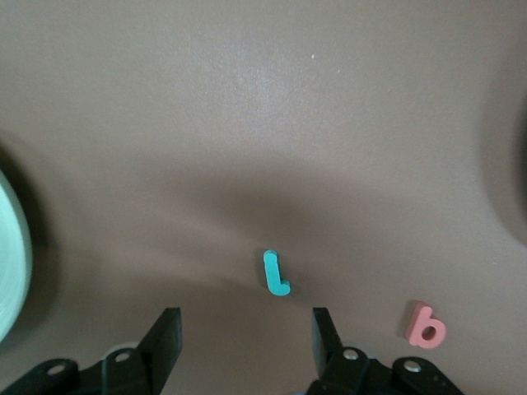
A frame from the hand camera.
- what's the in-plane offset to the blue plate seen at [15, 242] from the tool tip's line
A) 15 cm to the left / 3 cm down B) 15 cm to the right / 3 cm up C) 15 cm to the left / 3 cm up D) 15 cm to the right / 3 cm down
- C
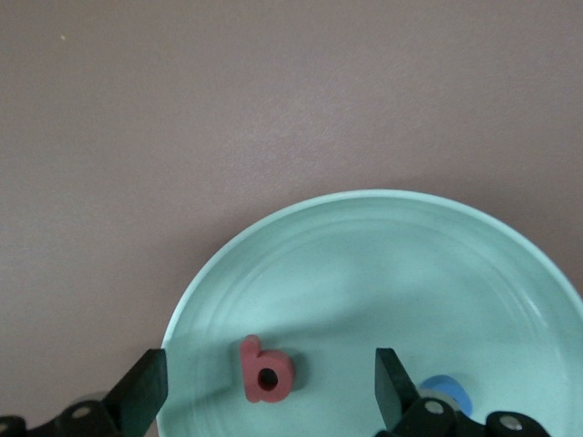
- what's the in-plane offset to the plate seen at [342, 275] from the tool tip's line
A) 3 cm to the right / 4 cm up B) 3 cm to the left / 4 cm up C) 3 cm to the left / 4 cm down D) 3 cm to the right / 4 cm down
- A
